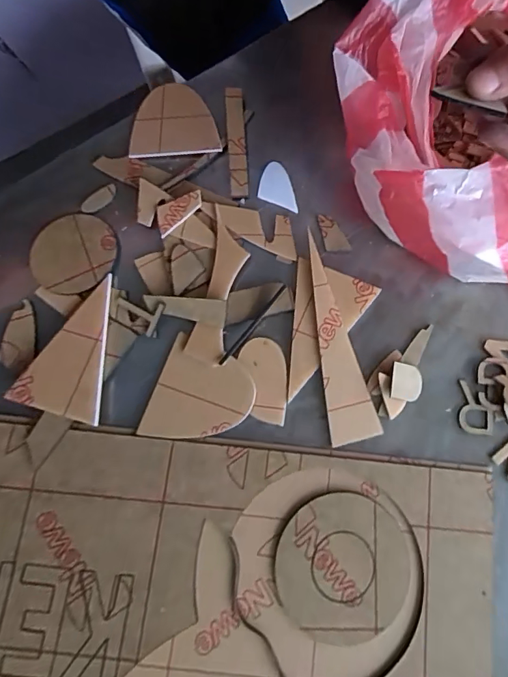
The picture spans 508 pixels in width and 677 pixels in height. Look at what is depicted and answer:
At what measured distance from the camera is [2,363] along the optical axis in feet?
1.357

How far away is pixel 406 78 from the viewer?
315 mm

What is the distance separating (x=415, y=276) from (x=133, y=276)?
243 mm

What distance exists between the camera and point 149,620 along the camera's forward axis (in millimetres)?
373

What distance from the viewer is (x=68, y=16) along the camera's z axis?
1.022 m

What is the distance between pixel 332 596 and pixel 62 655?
0.619ft

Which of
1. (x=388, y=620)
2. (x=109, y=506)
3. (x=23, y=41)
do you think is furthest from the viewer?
(x=23, y=41)

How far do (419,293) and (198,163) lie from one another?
0.229 metres

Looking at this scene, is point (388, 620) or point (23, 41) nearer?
point (388, 620)

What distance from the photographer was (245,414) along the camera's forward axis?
379mm

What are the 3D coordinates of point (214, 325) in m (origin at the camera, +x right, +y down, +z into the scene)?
(-0.029, -0.014, 0.387)

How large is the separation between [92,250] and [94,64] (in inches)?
38.57

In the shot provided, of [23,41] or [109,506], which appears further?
[23,41]

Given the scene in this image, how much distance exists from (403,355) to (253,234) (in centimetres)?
16.4

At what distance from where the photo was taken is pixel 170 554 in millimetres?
376

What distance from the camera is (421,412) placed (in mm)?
364

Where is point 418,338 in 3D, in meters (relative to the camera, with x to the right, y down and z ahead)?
(0.137, -0.001, 0.368)

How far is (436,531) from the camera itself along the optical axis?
35.0 centimetres

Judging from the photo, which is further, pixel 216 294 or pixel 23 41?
pixel 23 41

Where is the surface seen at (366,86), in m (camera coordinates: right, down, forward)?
(0.086, -0.194, 0.317)

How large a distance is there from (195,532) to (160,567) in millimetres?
32

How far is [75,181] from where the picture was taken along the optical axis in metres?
0.426

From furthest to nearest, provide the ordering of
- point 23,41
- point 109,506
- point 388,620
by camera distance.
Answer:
point 23,41
point 109,506
point 388,620
